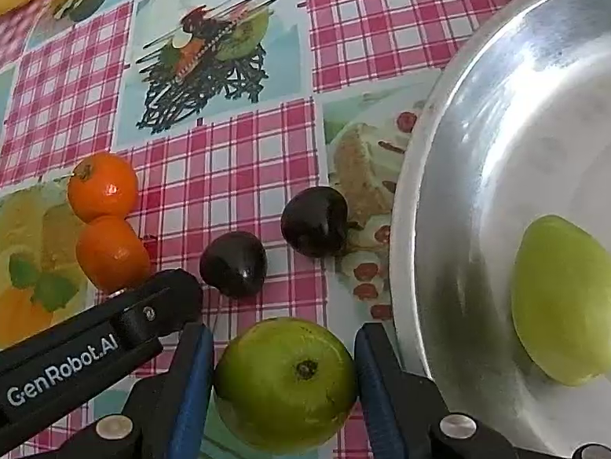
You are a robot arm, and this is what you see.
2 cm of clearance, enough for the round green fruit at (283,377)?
no
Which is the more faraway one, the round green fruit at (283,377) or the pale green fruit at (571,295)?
the pale green fruit
